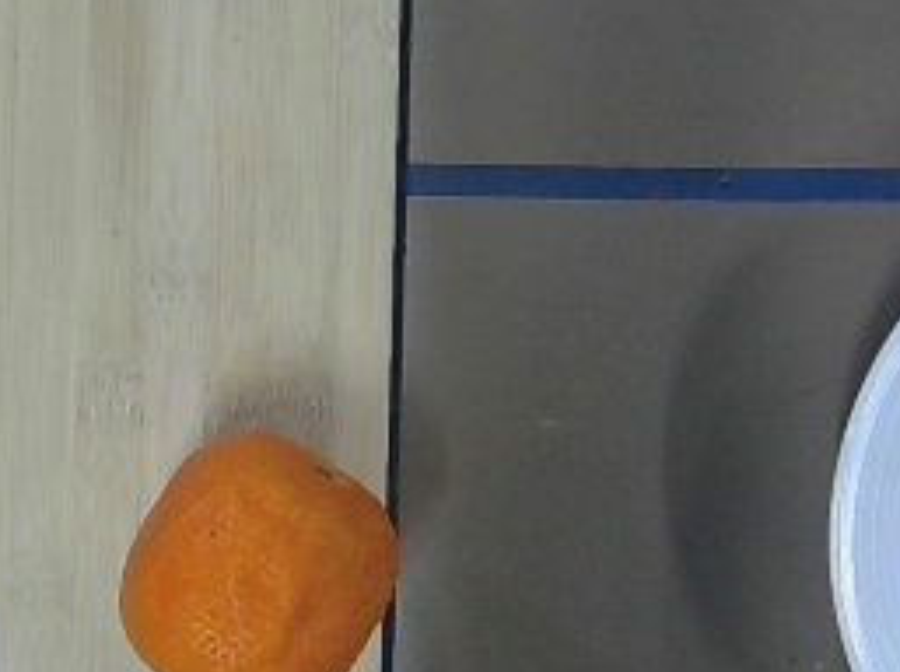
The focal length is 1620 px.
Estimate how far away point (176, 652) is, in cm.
42.9
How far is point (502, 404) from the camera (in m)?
0.49
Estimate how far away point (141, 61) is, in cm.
48.3
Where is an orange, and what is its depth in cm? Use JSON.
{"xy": [264, 582], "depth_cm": 42.5}
